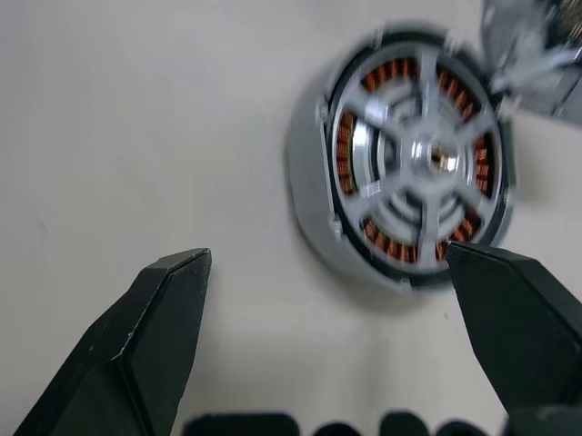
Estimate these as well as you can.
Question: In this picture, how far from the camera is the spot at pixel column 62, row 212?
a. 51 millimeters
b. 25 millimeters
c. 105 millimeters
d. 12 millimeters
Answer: c

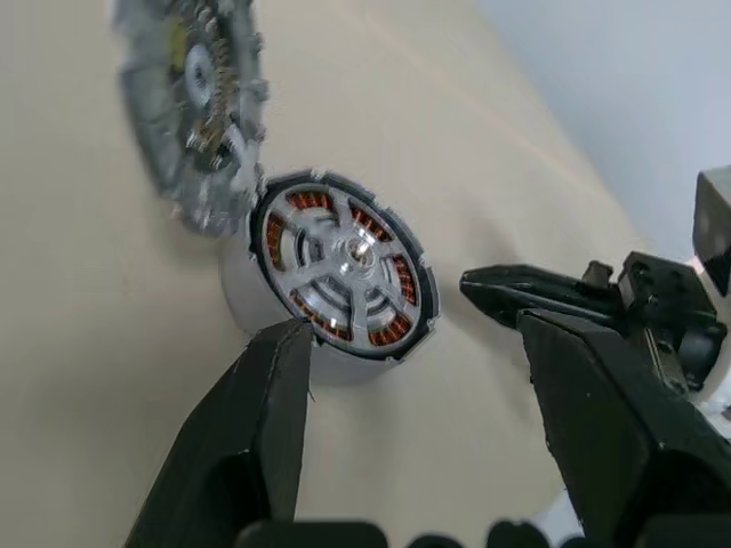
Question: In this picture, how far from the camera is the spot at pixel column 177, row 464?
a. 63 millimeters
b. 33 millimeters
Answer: a

